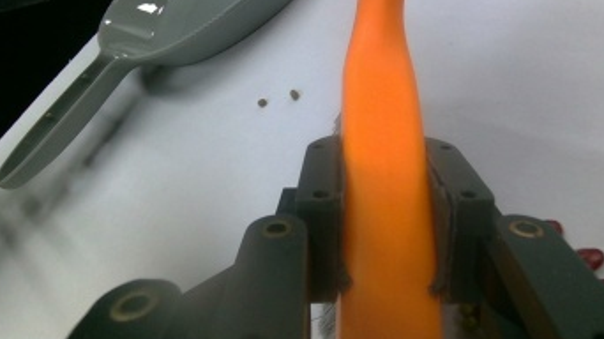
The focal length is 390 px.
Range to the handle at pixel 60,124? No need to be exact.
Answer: 24 cm
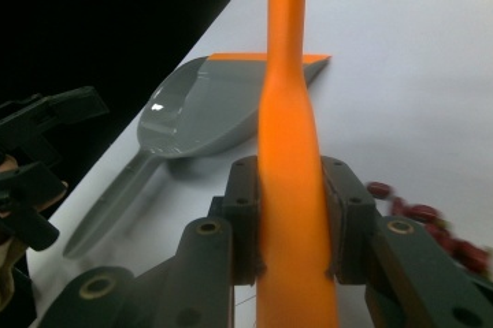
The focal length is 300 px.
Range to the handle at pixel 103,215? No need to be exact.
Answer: 23 cm
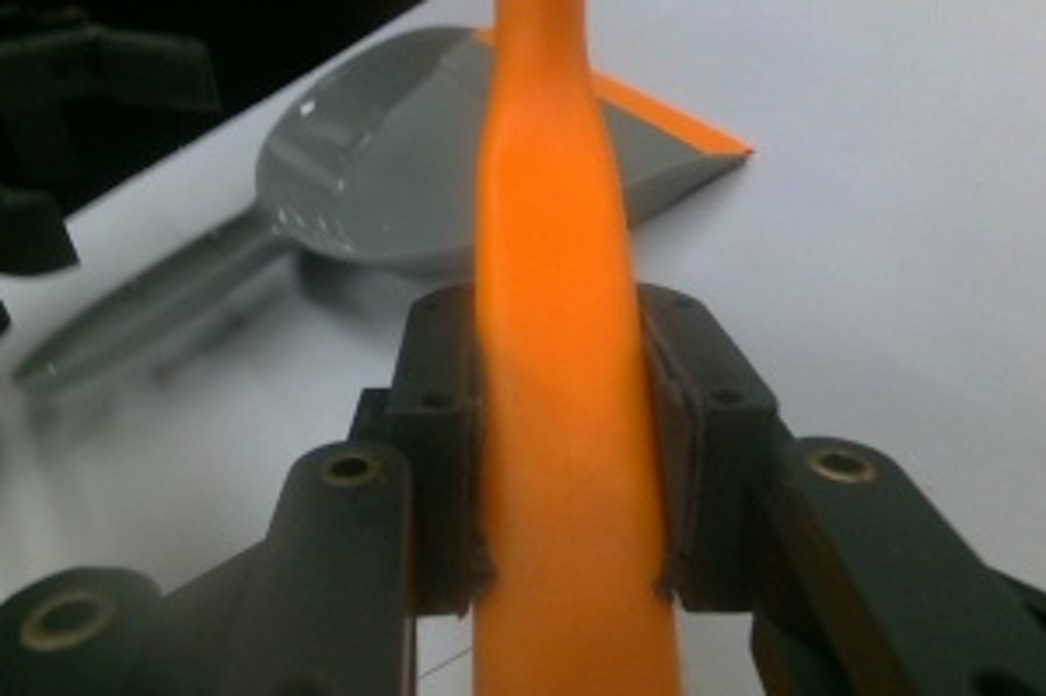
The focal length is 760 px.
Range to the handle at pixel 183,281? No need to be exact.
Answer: 27 cm
